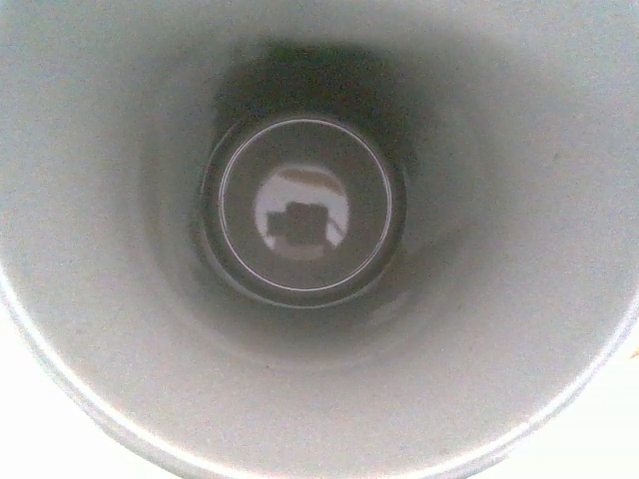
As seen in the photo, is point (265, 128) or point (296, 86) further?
point (265, 128)

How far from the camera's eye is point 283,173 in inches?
6.43

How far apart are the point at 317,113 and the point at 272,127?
1.9 centimetres

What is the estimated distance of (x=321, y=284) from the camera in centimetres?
16.1

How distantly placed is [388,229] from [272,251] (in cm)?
4.9

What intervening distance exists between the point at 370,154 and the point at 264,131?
0.045 m

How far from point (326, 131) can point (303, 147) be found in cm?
1.2

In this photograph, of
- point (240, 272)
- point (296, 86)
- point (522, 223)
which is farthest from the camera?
point (240, 272)

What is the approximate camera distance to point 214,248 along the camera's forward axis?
0.154 m

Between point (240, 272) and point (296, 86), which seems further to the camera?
point (240, 272)

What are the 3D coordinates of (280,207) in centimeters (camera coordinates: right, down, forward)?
(-1.6, -1.4, 16.3)

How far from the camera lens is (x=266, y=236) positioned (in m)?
0.163

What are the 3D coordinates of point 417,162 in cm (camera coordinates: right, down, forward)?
(3.4, -2.7, 13.4)

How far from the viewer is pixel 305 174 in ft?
0.534

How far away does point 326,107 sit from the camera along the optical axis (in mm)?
153

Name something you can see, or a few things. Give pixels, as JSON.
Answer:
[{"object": "pale grey cup", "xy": [300, 399]}]

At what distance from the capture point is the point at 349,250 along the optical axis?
0.162 m

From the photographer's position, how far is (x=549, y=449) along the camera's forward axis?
0.557 feet
